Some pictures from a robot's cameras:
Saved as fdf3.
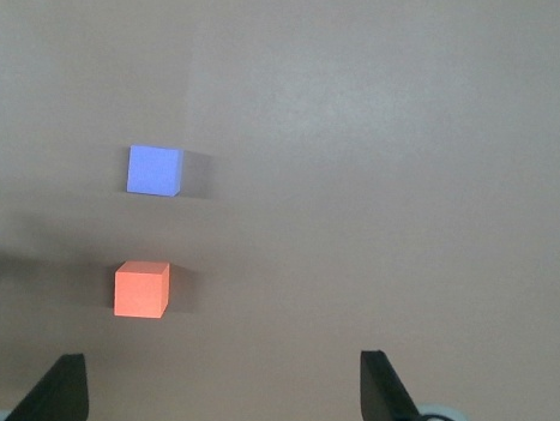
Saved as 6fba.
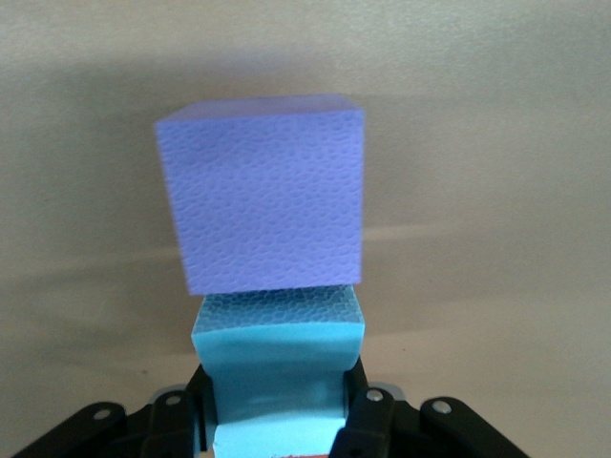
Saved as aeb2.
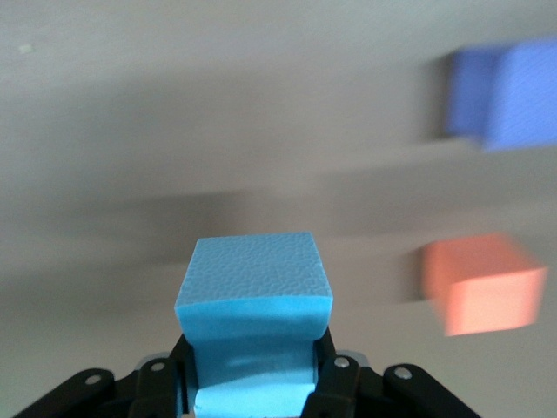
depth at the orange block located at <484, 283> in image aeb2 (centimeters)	27.0
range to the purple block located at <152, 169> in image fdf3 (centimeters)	58.5
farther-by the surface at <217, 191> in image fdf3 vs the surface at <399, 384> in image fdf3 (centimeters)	52.5
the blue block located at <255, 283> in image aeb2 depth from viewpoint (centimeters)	13.0
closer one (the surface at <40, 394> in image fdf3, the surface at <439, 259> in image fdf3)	surface at <40, 394> in image fdf3
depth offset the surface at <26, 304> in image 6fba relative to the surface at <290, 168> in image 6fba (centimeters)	8.6
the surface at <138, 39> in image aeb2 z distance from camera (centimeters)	24.0
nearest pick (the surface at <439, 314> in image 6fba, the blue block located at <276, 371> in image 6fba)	blue block located at <276, 371> in image 6fba
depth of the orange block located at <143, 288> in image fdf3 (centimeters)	61.1
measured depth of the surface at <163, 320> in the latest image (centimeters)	36.2
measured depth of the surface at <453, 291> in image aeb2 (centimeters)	27.8
